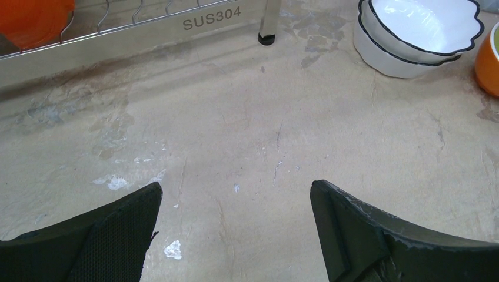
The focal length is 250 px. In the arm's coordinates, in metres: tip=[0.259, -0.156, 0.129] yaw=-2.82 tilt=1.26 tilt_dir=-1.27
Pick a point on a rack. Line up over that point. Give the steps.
Rack: pixel (26, 64)
Where the gripper would land: (237, 216)
Gap right in the image ≈ -0.196 m
Gap up in the image ≈ 0.121 m
Image right, in the arm's axes = (cos(yaw), sin(yaw)) = (cos(-2.82), sin(-2.82)) = (-0.949, -0.316)
Image up, in the arm's axes = (-sin(yaw), cos(yaw)) = (0.316, -0.949)
Move = gap right · image right + gap up · image up = -0.196 · (-0.949, -0.316) + 0.121 · (0.316, -0.949) = (0.224, -0.053) m
Goal = tip + move = (0.259, -0.156) + (0.224, -0.053) = (0.483, -0.209) m
Distance to move = √(0.224² + (-0.053)²) = 0.230 m
Lined up before moving (within 0.02 m)? 0.230 ≥ 0.02, so no
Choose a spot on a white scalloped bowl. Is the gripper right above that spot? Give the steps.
White scalloped bowl: pixel (426, 30)
Where the gripper would land: (237, 216)
Gap right in the image ≈ 0.248 m
Gap up in the image ≈ 0.239 m
Image right, in the arm's axes = (cos(yaw), sin(yaw)) = (cos(-2.82), sin(-2.82)) = (-0.949, -0.316)
Image up, in the arm's axes = (-sin(yaw), cos(yaw)) = (0.316, -0.949)
Move = gap right · image right + gap up · image up = 0.248 · (-0.949, -0.316) + 0.239 · (0.316, -0.949) = (-0.160, -0.305) m
Goal = tip + move = (0.259, -0.156) + (-0.160, -0.305) = (0.099, -0.461) m
Distance to move = √((-0.160)² + (-0.305)²) = 0.344 m
Lined up (within 0.02 m)? 0.344 ≥ 0.02, so no
